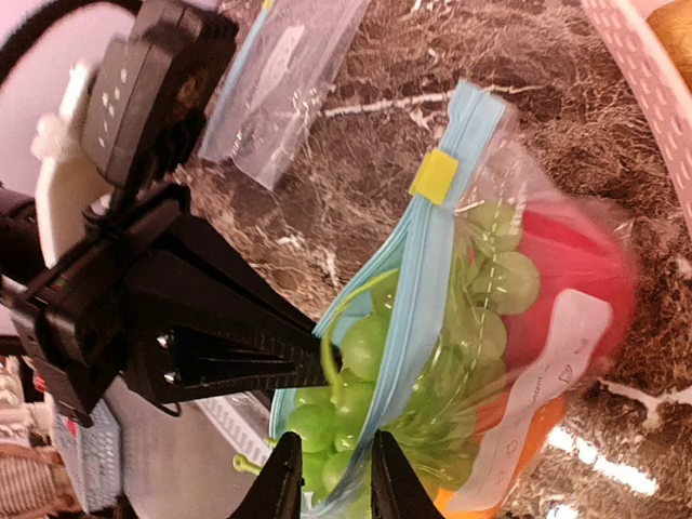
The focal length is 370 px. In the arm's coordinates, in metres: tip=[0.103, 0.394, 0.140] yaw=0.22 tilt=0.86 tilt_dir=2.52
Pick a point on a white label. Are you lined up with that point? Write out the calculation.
White label: pixel (275, 69)
Spot straight below the gripper: (477, 377)
Gap right in the image ~ -0.175 m
Gap up in the image ~ 0.283 m
Image right, in the arm's axes = (cos(yaw), sin(yaw)) = (cos(0.22), sin(0.22)) = (0.976, 0.218)
Image up, in the arm's axes = (-sin(yaw), cos(yaw)) = (-0.218, 0.976)
Move = gap right * image right + gap up * image up = -0.175 * (0.976, 0.218) + 0.283 * (-0.218, 0.976) = (-0.232, 0.238) m
Target = tip + move = (0.103, 0.394) + (-0.232, 0.238) = (-0.129, 0.632) m
Length of the move = sqrt((-0.232)**2 + 0.238**2) = 0.332 m
Lined up (within 0.02 m)? 0.332 >= 0.02, so no
